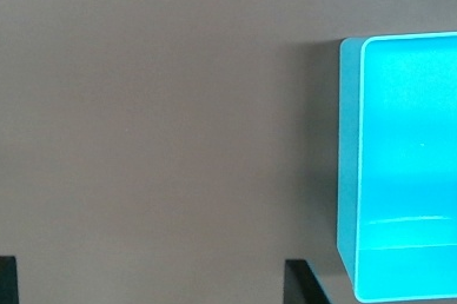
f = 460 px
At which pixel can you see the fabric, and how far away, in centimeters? I can't spot any fabric.
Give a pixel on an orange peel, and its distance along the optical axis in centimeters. This photo doesn't show any orange peel.
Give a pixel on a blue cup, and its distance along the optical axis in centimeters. There isn't a blue cup in this view.
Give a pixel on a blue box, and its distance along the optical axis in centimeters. (x=350, y=160), 55.6 cm
